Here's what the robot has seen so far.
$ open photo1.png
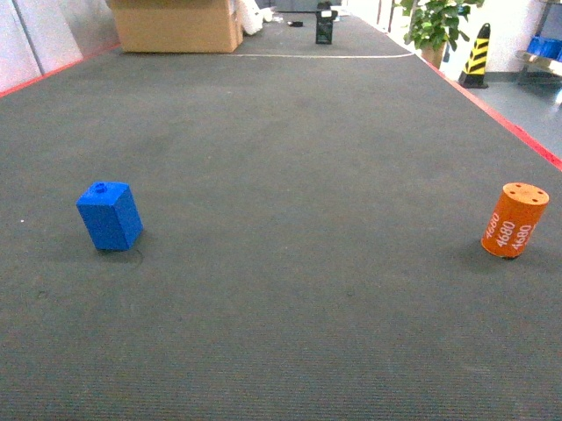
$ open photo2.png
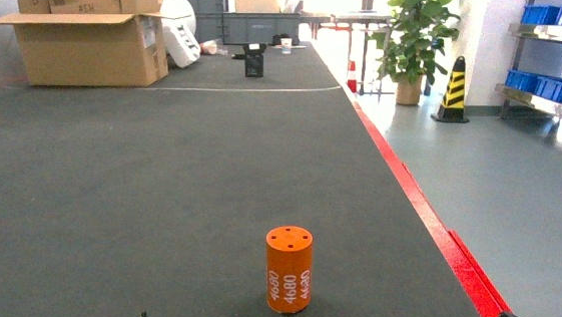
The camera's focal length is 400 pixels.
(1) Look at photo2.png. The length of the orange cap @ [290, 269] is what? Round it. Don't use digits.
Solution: nine centimetres
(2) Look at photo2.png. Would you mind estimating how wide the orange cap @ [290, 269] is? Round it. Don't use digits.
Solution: four centimetres
